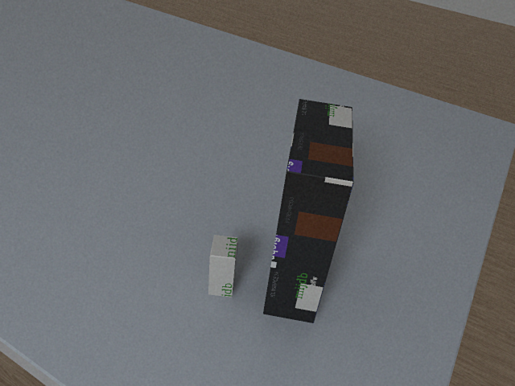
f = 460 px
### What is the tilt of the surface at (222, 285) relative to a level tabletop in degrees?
Around 90°.

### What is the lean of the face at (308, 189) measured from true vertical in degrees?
Around 0°.

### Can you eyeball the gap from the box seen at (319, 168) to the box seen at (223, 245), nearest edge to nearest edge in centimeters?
Around 3.5 centimeters.

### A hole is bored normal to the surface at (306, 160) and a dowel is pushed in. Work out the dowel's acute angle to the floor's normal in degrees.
Around 0°.

